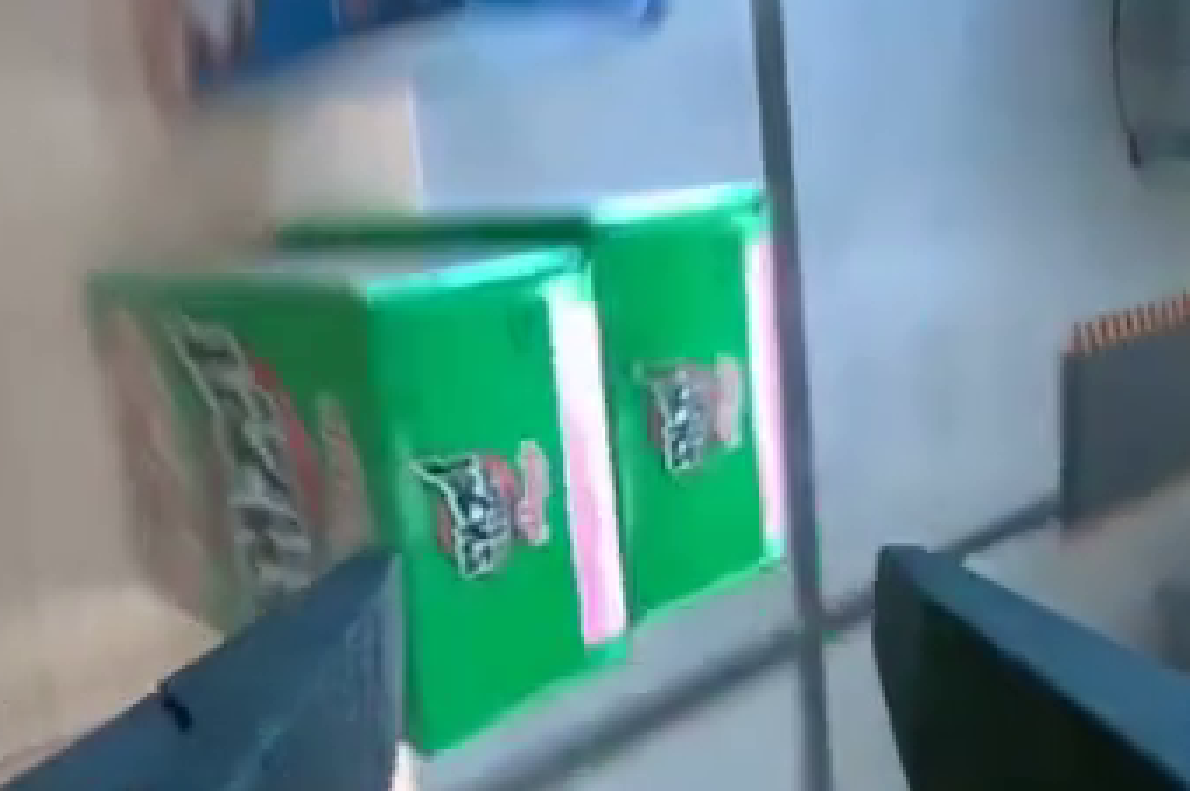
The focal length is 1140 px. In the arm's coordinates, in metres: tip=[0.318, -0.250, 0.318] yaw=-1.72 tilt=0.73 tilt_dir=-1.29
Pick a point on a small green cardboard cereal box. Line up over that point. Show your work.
Small green cardboard cereal box: pixel (435, 474)
Where the gripper would land: (84, 427)
Offset right in the image ≈ 0.012 m
Offset up in the image ≈ 0.003 m
Image right, in the arm's axes = (cos(yaw), sin(yaw)) = (cos(-1.72), sin(-1.72)) = (-0.149, -0.989)
Image up, in the arm's axes = (-sin(yaw), cos(yaw)) = (0.989, -0.149)
Move = offset right × image right + offset up × image up = 0.012 × (-0.149, -0.989) + 0.003 × (0.989, -0.149) = (0.001, -0.012) m
Target = tip + move = (0.318, -0.250) + (0.001, -0.012) = (0.319, -0.262) m
Length of the move = √(0.001² + (-0.012)²) = 0.012 m
Lined up before the move (within 0.02 m)? 0.012 < 0.02, so yes
